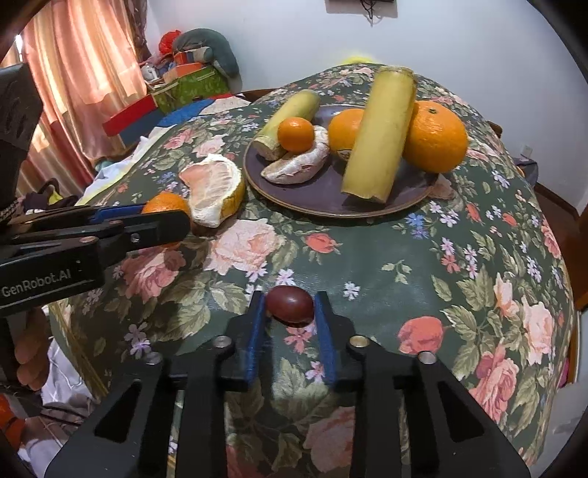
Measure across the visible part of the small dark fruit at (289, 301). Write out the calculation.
Physical size ~ 2.1 cm
Edge pixels: (289, 285), (289, 324)
Apparent size = 324 - 285 = 39 px
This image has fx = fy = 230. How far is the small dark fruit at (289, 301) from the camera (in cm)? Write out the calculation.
Distance = focal length * physical size / apparent size = 230 * 2.1 / 39 = 12.4 cm
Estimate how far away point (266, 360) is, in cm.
10.6
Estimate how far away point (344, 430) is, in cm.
7.7
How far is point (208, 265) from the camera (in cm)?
15.0
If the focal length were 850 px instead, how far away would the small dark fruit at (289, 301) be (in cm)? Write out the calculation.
Distance = focal length * physical size / apparent size = 850 * 2.1 / 39 = 45.8 cm
